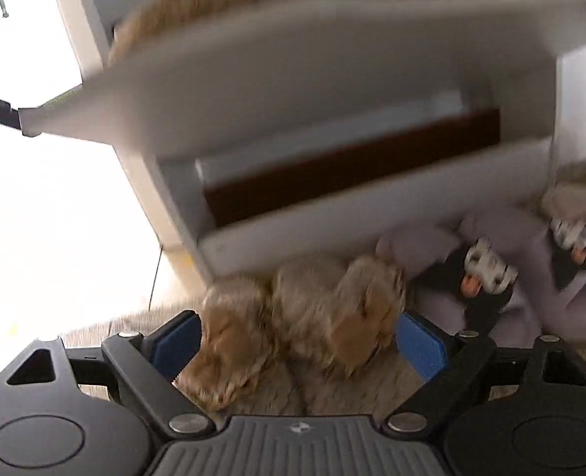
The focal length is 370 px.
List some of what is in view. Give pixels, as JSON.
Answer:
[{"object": "white shoe cabinet", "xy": [321, 47]}]

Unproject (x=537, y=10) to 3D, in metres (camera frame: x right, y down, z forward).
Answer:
(0.157, -0.146, 0.168)

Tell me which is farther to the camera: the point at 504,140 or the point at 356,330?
the point at 504,140

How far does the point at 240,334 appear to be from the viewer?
261 mm

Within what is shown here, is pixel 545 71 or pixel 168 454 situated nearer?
pixel 168 454

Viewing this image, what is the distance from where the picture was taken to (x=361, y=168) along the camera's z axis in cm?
52.6

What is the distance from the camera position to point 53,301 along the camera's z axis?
0.557m

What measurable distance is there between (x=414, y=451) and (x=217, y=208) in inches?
19.49

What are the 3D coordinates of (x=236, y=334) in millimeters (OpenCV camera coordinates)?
(-41, 69, 261)

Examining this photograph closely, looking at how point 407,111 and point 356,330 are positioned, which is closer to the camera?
point 356,330

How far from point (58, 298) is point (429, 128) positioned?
2.201 ft

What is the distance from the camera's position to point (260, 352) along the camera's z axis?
0.267 m

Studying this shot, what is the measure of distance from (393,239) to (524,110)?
284 mm

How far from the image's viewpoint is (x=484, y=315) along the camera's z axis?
26.8cm

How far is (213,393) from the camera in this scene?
265mm

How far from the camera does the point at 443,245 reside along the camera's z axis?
388 mm

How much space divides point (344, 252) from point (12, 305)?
2.143 feet

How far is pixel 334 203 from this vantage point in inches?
16.27
